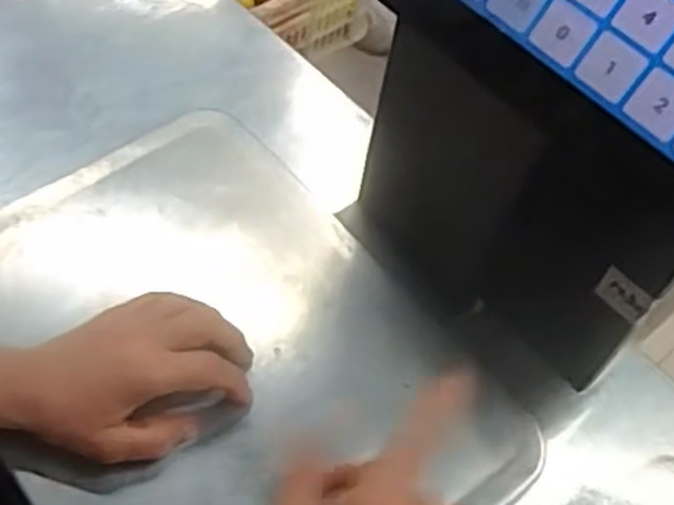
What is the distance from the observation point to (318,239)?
0.674m

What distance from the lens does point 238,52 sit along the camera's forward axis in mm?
892

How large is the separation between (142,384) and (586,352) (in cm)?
34.5

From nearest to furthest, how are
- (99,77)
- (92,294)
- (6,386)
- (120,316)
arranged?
(6,386), (120,316), (92,294), (99,77)

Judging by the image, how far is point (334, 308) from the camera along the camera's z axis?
0.646 metres

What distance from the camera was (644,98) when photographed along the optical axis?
0.352 metres

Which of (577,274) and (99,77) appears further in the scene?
(99,77)

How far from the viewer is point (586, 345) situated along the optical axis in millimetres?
693

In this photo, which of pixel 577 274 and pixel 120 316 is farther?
pixel 577 274

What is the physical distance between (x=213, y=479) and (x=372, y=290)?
0.611 feet

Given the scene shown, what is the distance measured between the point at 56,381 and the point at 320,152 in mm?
392

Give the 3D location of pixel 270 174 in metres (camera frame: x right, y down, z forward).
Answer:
(-0.054, -0.063, 0.705)

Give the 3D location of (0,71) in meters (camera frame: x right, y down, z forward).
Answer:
(-0.340, -0.183, 0.854)

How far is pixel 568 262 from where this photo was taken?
2.230ft

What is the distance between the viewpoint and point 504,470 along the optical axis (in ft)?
1.937

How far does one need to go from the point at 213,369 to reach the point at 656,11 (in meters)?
0.335

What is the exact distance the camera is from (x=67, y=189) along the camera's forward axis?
2.254 feet

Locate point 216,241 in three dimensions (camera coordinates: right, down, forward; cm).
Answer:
(-9.3, -0.9, 67.1)

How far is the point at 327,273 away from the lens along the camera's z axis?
2.168ft

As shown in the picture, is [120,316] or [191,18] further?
[191,18]

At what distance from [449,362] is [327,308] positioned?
0.093 metres

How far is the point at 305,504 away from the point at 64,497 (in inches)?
7.37

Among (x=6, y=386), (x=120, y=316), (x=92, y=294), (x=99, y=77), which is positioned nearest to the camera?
(x=6, y=386)
